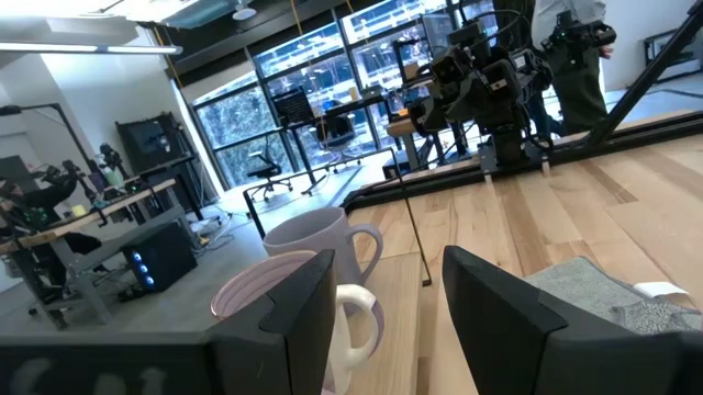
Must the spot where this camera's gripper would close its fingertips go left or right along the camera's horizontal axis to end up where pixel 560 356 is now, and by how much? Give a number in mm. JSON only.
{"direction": "right", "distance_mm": 22}

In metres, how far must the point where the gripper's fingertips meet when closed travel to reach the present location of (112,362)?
0.082

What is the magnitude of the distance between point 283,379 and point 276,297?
0.019 m

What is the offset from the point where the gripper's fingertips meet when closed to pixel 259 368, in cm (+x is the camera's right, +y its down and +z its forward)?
(-2.2, 0.3, -6.4)

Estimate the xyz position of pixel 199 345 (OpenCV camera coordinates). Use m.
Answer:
(-0.015, 0.014, 0.035)

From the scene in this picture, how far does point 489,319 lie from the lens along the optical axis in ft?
0.250

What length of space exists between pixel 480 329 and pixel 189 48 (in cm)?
490.2

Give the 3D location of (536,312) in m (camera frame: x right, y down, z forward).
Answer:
(0.033, 0.020, 0.064)

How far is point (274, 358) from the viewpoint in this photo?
0.051m

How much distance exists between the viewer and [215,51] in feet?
13.577

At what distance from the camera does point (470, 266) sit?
0.089 meters

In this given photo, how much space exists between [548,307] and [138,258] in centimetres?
294.7

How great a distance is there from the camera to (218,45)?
4117mm

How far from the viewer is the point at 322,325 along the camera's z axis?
82 millimetres

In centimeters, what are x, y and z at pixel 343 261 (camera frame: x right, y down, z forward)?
(-1.1, 5.9, 34.6)

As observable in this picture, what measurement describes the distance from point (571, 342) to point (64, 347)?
0.065 m

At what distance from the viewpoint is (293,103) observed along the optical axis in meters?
3.563

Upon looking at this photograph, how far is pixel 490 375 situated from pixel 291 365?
4.5cm

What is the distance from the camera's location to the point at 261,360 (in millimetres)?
47

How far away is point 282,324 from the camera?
61 millimetres

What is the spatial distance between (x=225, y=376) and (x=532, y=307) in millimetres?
55
